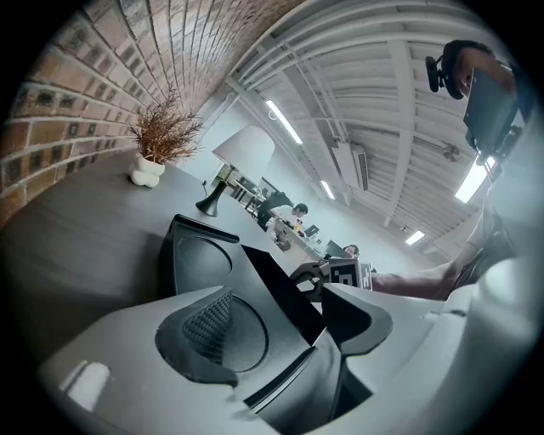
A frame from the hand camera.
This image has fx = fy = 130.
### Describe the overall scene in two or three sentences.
A fisheye view shows a dark tabletop beside a brick wall, with a lamp, a white vase of dried reddish-brown stems and a black tray-like object with round recesses. A person wearing headphones stands on the right, and other people are at work in the background. The room has a white ceiling with exposed beams and long bright lights.

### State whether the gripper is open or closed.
It looks open.

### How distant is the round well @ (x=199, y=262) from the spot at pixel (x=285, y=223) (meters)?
approx. 1.75 meters

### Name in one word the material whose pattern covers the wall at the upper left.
Brick

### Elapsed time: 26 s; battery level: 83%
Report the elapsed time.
The elapsed time is 26 s.

